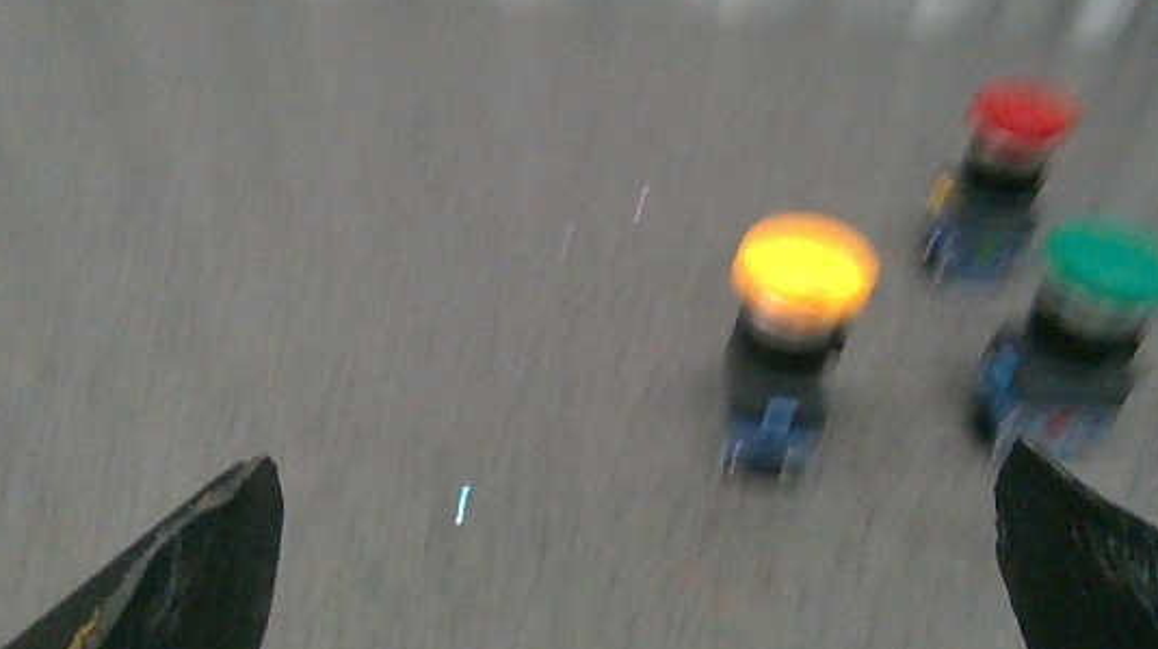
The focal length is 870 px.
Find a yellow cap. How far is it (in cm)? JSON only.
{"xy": [801, 267], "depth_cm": 23.7}
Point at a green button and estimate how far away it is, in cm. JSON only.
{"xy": [1115, 262], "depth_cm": 24.5}
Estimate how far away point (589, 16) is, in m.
0.616
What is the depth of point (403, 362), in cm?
31.4
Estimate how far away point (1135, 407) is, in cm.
30.3
